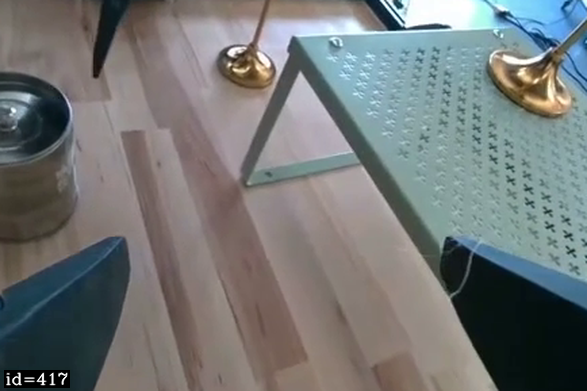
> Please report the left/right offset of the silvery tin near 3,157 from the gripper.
0.155m to the left
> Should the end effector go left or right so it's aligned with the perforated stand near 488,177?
right
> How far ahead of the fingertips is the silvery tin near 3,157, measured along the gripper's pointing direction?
approx. 0.143m
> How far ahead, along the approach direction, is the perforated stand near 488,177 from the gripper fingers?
approx. 0.134m
